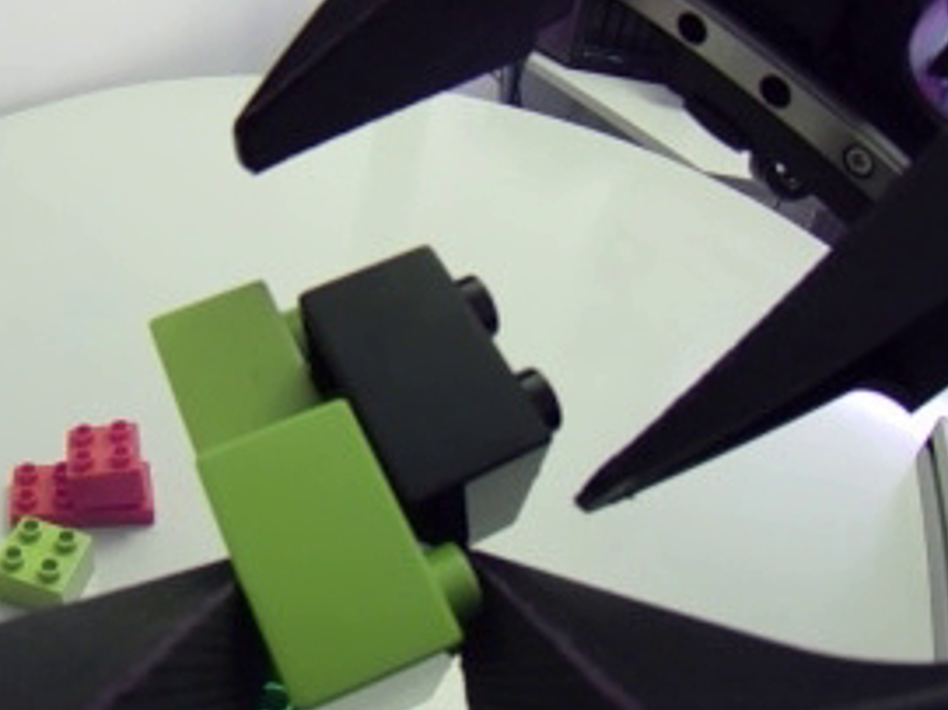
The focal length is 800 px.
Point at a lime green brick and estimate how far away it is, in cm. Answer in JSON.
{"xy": [355, 596], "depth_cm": 8.5}
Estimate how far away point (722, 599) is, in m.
0.337
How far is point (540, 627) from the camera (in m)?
0.070
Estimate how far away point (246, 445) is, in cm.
9.4
